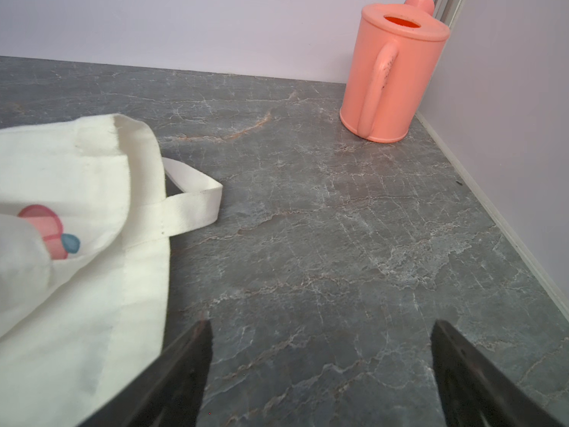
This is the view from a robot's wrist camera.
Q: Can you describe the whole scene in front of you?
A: A dark grey surface with pale scratch-like veins meets light-coloured walls at the back and right. A pink watering can stands near the far right corner, and a white fabric item with a strap lies on the left. The dark tips of my gripper show at the bottom of the view, with nothing held between them.
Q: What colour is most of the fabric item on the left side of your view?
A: White
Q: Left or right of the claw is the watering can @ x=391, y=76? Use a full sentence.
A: Relative to the end effector, the watering can @ x=391, y=76 falls on the right.
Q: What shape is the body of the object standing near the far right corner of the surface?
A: A tapered cylinder
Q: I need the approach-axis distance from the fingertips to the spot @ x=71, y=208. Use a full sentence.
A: In the gripper's forward direction, the gap from the tips to the spot @ x=71, y=208 measures 7.0 centimeters.
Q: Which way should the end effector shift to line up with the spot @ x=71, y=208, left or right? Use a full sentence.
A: Measured against the claw, the spot @ x=71, y=208 lies left.
